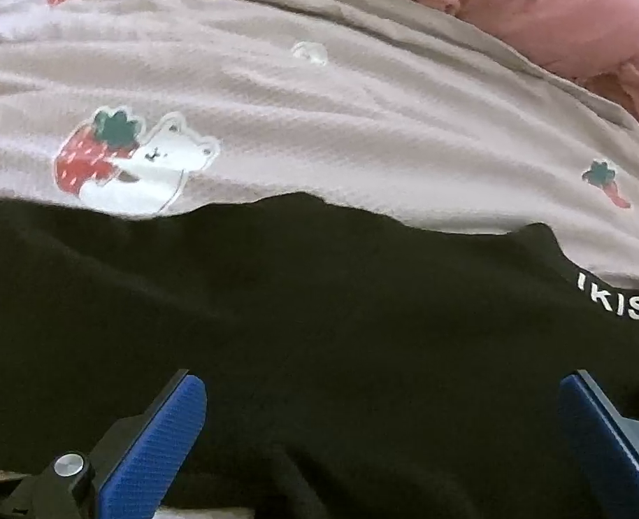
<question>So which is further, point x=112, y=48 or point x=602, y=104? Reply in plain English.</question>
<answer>It's point x=602, y=104.</answer>
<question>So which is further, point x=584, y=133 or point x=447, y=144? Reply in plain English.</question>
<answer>It's point x=584, y=133.</answer>
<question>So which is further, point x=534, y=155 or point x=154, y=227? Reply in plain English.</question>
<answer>It's point x=534, y=155.</answer>
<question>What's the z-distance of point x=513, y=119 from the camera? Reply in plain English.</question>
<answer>Maybe 35.8 centimetres.</answer>
